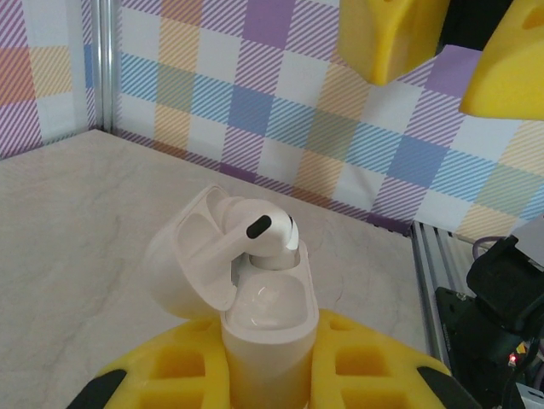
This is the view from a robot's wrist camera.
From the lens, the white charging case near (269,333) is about 0.064 metres away.
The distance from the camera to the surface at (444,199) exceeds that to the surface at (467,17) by 0.545 metres.
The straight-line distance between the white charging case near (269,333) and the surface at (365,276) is 0.476 metres.
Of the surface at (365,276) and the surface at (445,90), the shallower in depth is the surface at (365,276).
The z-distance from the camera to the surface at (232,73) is 0.678 metres.
